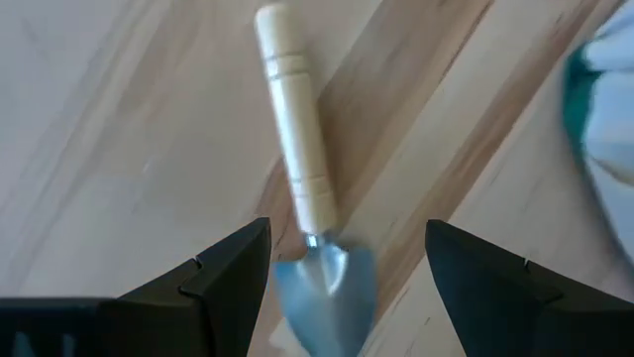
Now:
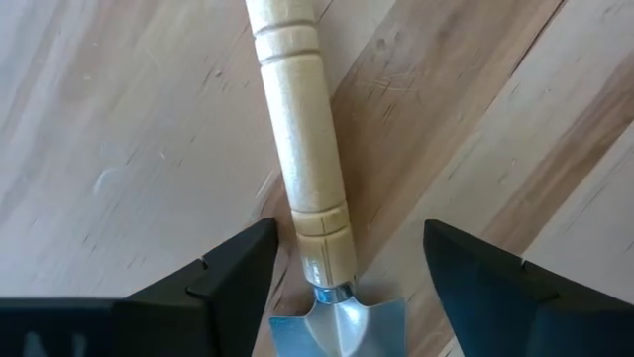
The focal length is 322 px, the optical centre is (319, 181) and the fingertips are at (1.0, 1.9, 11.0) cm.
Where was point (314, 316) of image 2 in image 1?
[306, 259]
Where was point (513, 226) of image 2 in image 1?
[445, 192]
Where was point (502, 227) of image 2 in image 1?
[438, 194]
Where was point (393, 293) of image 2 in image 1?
[364, 244]
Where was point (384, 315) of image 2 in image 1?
[358, 260]
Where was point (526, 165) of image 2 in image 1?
[452, 147]
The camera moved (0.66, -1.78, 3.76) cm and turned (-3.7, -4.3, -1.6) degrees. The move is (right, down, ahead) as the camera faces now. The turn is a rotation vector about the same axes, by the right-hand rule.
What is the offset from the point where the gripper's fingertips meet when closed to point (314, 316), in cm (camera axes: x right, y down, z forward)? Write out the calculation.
Match in image 1: (306, 259)
Lens distortion: small
Without the rotation = (306, 259) rotated by (3.7, 4.3, 1.6) degrees = (328, 237)
Shift in y = 237 - 316 = -79 px
Pixels from centre = 237 - 181 = 56 px
Depth = (focal length * move down - pixels from centre * move ahead) / shift = (322 * (-1.78) - 56 * 3.76) / (-79) = (-573.16 - 210.56) / (-79) = -783.72 / (-79) = 9.9 cm
Right of the camera = (x - centre x) * depth / focal length = (314 - 319) * 9.9 / 322 = -0.2 cm
Down from the camera = (y - centre y) * depth / focal length = (316 - 181) * 9.9 / 322 = 4.2 cm
Offset = (right, down, depth) - fingertips = (-0.2, 4.2, 9.9) - (1.0, 1.9, 11.0) = (-1.2, 2.3, -1.1) cm
Between the fingers? maybe
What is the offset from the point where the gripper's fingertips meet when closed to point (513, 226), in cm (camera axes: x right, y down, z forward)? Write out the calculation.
Match in image 1: (445, 192)
Lens distortion: small
Without the rotation = (445, 192) rotated by (3.7, 4.3, 1.6) degrees = (474, 175)
Shift in y = 175 - 226 = -51 px
Pixels from centre = 175 - 181 = -6 px
Depth = (focal length * move down - pixels from centre * move ahead) / shift = (322 * (-1.78) - (-6) * 3.76) / (-51) = (-573.16 - (-22.56)) / (-51) = -550.6 / (-51) = 10.8 cm
Right of the camera = (x - centre x) * depth / focal length = (513 - 319) * 10.8 / 322 = 6.5 cm
Down from the camera = (y - centre y) * depth / focal length = (226 - 181) * 10.8 / 322 = 1.5 cm
Offset = (right, down, depth) - fingertips = (6.5, 1.5, 10.8) - (1.0, 1.9, 11.0) = (5.5, -0.4, -0.2) cm
Between the fingers? no
